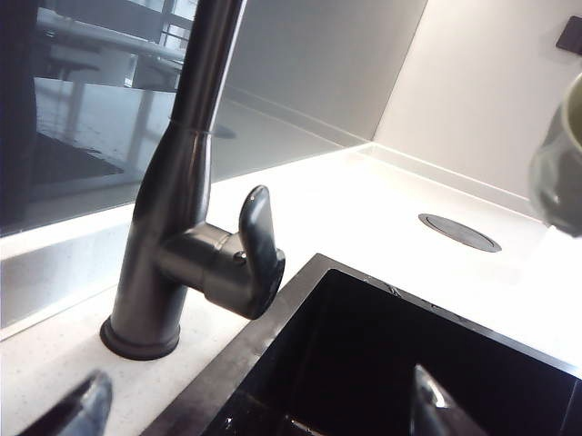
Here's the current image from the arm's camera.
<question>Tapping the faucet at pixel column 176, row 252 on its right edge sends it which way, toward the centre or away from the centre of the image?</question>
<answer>away from the centre</answer>
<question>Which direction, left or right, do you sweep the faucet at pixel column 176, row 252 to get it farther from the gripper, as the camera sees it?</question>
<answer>left</answer>
